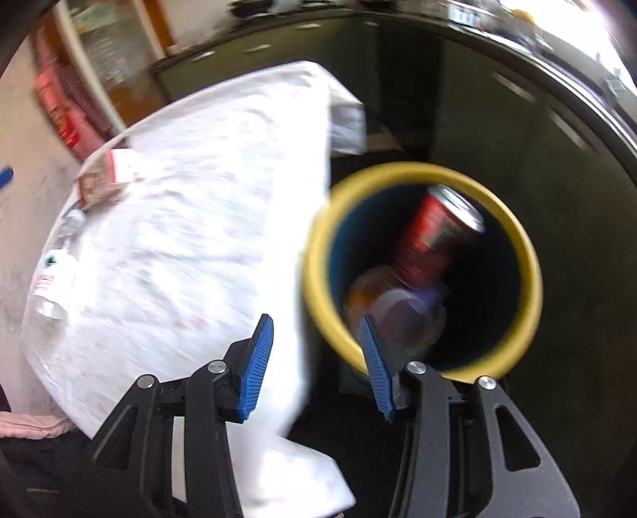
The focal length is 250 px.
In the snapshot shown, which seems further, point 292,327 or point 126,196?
point 126,196

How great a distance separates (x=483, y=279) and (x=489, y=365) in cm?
13.5

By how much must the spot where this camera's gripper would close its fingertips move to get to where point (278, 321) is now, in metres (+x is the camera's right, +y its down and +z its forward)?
(-0.025, 0.002, 0.021)

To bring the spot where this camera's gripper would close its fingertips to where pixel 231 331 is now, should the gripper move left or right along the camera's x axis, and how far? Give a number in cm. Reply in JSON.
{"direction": "left", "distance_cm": 5.4}

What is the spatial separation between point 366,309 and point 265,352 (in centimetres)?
23.5

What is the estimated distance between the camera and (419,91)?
71.6 centimetres

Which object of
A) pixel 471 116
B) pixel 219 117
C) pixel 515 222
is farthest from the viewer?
pixel 471 116

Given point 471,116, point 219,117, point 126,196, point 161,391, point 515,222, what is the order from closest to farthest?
point 161,391
point 515,222
point 126,196
point 219,117
point 471,116

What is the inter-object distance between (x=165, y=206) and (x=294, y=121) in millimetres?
172

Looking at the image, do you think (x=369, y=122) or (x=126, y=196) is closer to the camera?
(x=126, y=196)

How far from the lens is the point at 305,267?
0.21 metres

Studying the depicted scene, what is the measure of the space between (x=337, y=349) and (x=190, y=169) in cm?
24.6

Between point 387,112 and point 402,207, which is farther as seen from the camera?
point 387,112

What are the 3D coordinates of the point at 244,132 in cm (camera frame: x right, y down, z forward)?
(-8.6, -15.6, 26.0)

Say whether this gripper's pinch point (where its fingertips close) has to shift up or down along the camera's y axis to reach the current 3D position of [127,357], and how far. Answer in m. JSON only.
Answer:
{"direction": "down", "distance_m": 0.041}

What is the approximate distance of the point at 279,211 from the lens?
185 mm

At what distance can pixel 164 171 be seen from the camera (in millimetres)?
257

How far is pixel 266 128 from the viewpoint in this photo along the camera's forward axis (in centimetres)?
25.5

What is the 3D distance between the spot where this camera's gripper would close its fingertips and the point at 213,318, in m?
0.07

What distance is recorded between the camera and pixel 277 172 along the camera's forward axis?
0.21 m

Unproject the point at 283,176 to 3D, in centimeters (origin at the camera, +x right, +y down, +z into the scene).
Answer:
(-2.8, -7.4, 20.4)

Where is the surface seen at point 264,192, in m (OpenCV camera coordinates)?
(-0.043, -0.058, 0.198)

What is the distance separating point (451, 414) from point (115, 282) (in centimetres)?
27.5

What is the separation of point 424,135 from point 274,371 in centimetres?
102.0

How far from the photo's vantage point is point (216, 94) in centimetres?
34.0

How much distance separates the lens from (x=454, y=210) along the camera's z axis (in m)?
0.21

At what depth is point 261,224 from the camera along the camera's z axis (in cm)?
18.1
